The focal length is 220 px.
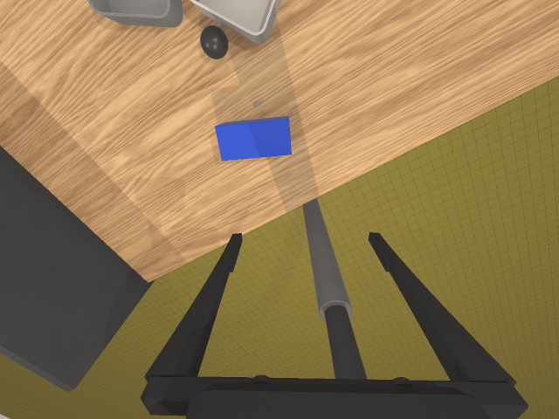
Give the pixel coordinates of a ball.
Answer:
[214,42]

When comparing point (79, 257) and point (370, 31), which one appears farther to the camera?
point (79, 257)

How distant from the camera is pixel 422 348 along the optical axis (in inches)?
73.78

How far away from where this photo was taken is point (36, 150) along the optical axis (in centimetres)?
45.4

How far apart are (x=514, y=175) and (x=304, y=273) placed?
51.87 inches

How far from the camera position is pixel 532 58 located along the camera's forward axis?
36.5 cm

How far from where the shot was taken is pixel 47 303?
16.02 inches

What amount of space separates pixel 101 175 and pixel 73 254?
179 mm

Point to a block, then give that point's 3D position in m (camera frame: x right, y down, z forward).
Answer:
(254, 138), at (-0.040, -0.114, 0.357)

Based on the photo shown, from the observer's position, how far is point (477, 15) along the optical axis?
0.344 metres

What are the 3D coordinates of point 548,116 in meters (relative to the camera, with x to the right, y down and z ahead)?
(1.309, -0.453, 1.090)

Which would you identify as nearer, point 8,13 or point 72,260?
point 8,13

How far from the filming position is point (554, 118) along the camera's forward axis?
3.585ft

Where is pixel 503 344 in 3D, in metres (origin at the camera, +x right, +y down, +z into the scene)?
(1.824, 1.099, 1.822)

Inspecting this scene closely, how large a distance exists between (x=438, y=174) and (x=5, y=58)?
1586 millimetres

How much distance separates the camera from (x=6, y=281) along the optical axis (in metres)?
0.374

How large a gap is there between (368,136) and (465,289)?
1.771m

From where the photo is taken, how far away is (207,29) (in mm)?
330
